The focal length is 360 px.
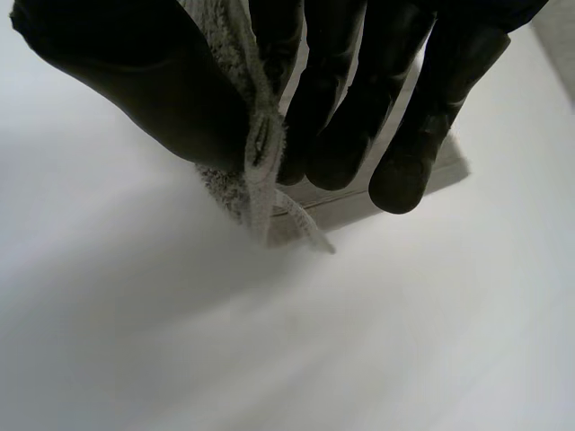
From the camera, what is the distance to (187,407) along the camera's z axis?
20.0 cm

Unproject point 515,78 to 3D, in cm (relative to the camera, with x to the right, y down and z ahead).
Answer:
(33.4, -19.4, 50.7)

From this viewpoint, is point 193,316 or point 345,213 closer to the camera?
point 193,316

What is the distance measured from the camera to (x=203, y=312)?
215 mm

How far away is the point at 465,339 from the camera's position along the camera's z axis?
309 mm

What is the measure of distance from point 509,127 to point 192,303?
45.7cm

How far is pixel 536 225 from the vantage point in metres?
0.419

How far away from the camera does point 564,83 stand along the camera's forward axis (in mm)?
595

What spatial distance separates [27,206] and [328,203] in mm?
193

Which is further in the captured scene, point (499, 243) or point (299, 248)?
point (499, 243)

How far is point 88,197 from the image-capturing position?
20.2 cm

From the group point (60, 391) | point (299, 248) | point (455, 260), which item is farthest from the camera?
point (455, 260)

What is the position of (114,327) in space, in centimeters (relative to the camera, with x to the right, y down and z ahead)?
(-9.3, 6.3, 19.3)

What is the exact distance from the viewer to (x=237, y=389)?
0.214 m

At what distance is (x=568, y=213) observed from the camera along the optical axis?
46.7 centimetres

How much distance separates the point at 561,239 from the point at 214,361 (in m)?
0.454

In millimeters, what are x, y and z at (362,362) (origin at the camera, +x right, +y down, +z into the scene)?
(57, 109, 256)

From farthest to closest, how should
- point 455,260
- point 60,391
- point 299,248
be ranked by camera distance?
point 455,260 → point 299,248 → point 60,391

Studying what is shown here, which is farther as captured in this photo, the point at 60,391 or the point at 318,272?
the point at 318,272

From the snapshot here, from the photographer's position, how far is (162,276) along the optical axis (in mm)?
210

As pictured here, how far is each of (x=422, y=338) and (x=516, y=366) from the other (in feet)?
0.404

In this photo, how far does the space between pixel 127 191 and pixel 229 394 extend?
0.447ft

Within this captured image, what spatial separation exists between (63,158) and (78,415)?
138 millimetres
